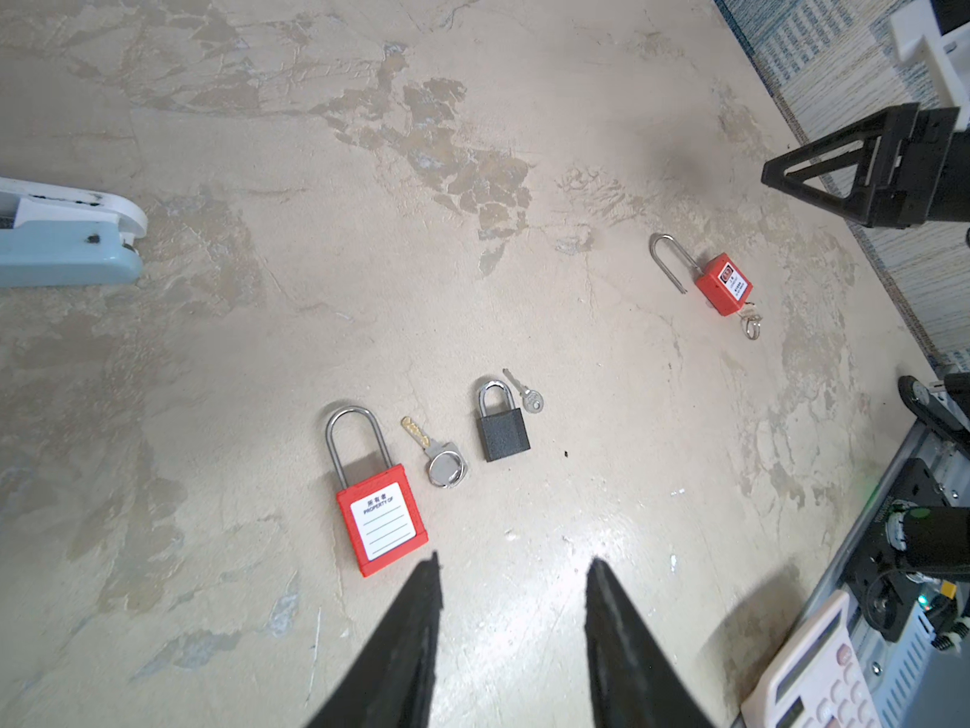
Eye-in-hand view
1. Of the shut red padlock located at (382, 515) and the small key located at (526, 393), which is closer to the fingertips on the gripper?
shut red padlock
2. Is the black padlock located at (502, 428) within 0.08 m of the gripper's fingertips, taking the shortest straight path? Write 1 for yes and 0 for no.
0
